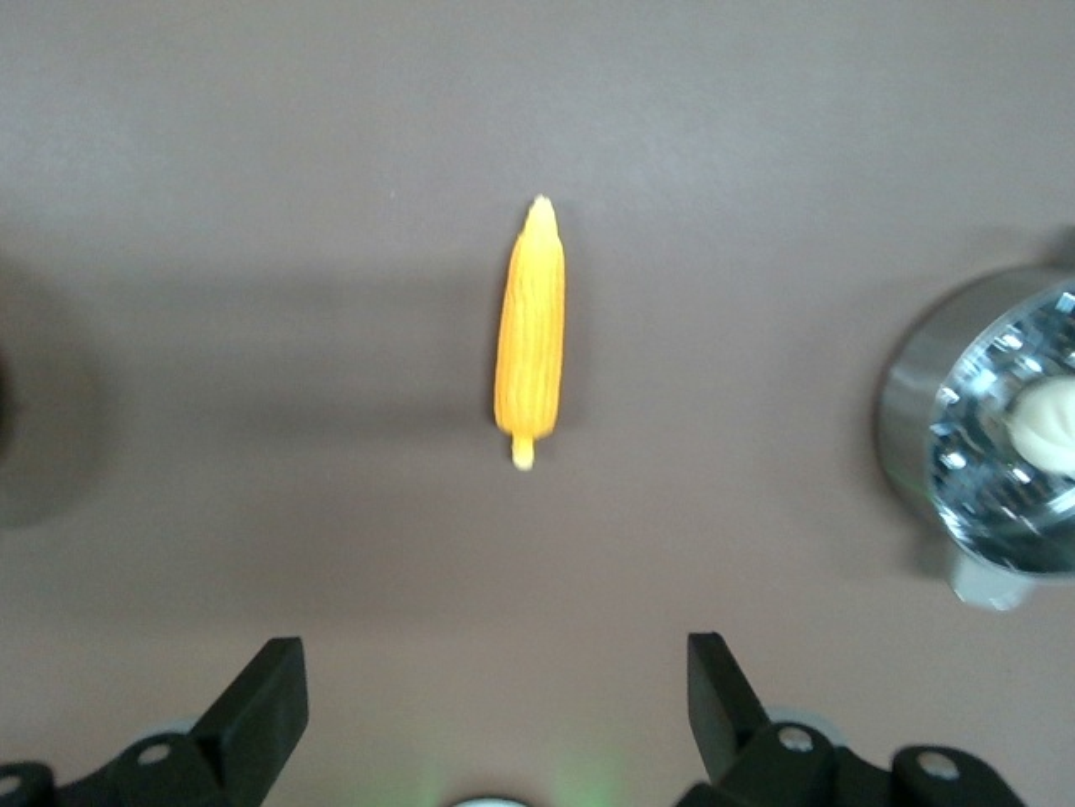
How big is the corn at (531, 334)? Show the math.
True size ≈ 21.7 cm
Edges: (519, 468), (544, 196)
Size in pixels = √((544 − 519)² + (468 − 196)²) = 273 px
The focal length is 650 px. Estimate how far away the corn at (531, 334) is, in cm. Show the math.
Distance from the camera = focal length × true size ÷ size in pixels = 650 × 21.7 ÷ 273 = 51.7 cm
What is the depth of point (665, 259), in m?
0.503
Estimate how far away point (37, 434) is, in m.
0.546
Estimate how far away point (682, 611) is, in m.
0.596
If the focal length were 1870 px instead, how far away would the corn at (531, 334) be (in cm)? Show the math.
Distance from the camera = focal length × true size ÷ size in pixels = 1870 × 21.7 ÷ 273 = 148.6 cm
